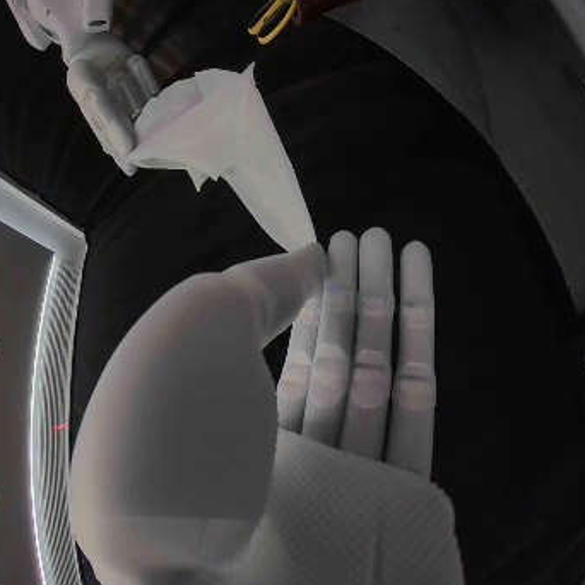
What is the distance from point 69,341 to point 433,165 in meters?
1.753

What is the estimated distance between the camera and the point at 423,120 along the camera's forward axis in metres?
0.569

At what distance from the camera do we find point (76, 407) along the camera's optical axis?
0.807 meters

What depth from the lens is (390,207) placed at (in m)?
0.538

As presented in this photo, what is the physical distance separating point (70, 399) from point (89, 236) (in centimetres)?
87.3

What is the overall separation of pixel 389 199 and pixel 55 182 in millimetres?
1654

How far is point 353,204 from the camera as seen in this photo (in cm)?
57.3

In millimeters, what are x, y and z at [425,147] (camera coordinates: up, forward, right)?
(311, 542, 361)

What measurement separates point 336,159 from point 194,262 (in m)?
0.503

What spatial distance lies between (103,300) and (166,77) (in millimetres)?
932

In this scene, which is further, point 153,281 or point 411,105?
point 153,281

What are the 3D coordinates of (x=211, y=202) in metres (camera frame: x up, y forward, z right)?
(0.254, 0.755, -0.273)

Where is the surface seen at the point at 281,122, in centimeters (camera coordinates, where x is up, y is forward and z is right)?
(47.4, 74.0, -2.4)

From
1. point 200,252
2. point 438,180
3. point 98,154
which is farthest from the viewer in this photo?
point 98,154

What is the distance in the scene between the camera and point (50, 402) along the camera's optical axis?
28.43 inches

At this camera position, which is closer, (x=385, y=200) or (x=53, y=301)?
(x=385, y=200)

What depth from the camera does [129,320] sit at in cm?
77.9

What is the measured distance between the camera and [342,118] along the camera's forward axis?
2.150ft

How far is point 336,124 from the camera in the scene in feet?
2.162

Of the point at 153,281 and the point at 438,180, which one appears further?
the point at 153,281

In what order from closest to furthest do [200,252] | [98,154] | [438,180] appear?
1. [438,180]
2. [200,252]
3. [98,154]

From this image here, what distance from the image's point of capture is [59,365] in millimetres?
828

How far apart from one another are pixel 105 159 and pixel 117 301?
67.3cm
